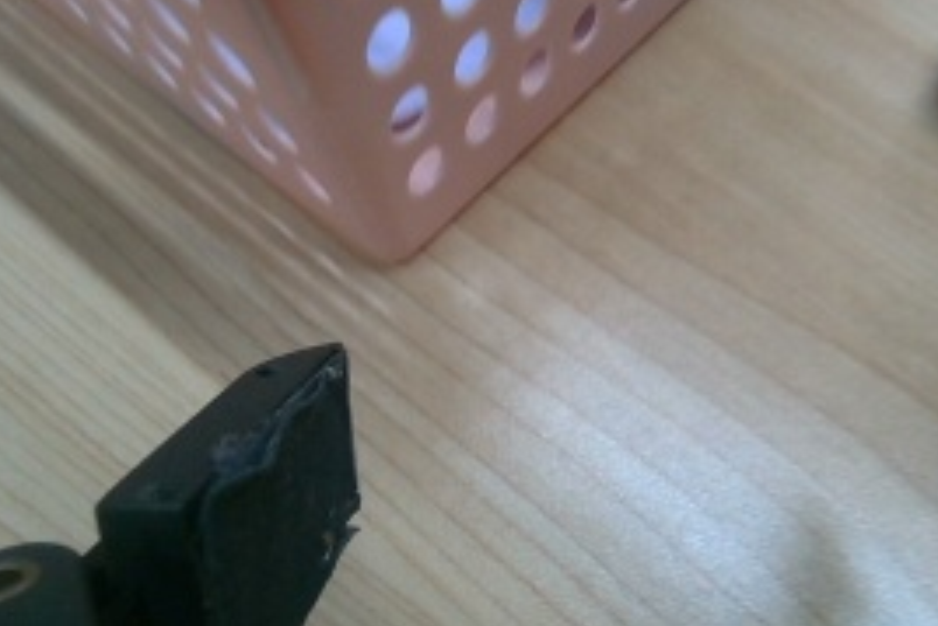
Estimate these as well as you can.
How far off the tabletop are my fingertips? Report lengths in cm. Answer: 3.0 centimetres
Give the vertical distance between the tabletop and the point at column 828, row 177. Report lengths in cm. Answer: 0.0 centimetres
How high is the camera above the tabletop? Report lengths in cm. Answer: 13.6 centimetres
